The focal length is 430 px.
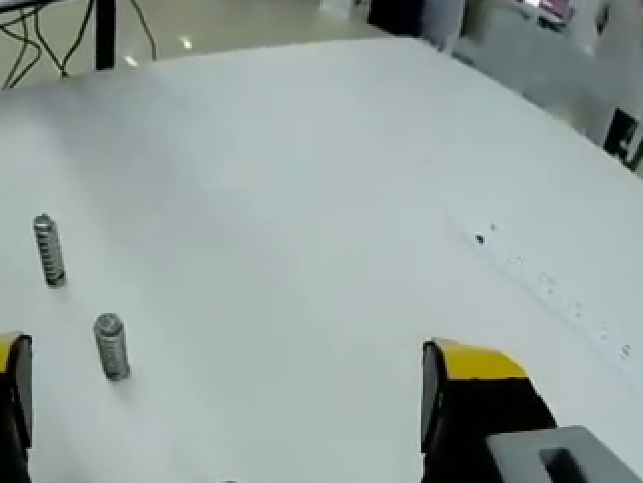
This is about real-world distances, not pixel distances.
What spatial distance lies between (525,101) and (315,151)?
2.223 feet

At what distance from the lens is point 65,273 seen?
0.26 meters

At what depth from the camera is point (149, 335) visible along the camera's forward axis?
25.6 cm

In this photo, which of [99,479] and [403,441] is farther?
[403,441]

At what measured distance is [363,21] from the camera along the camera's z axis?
13.764ft

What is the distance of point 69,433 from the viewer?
19.1 centimetres

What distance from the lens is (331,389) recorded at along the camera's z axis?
0.27m

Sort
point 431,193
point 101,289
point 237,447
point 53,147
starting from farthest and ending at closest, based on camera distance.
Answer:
point 431,193 → point 53,147 → point 101,289 → point 237,447

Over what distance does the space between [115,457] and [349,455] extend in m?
0.13

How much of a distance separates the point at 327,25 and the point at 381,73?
3.41m

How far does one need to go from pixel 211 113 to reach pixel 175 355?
32.5 cm

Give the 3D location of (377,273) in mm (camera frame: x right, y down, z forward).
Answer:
(48, 28, 358)

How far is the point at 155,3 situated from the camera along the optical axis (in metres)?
3.15

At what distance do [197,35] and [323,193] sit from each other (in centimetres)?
280.5

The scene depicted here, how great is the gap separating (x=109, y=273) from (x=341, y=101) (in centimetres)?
43.4

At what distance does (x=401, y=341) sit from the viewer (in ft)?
1.02

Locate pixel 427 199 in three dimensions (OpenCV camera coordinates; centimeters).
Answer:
(11.9, -4.3, 46.2)

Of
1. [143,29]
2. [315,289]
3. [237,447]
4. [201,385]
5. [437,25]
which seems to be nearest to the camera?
[237,447]

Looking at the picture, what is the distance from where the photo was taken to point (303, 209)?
394 millimetres

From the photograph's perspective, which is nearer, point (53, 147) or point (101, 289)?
point (101, 289)

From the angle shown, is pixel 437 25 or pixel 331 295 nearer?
pixel 331 295

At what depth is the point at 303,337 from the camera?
292 mm

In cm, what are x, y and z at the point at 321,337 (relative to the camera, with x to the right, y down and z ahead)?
(0.2, 6.8, 29.6)
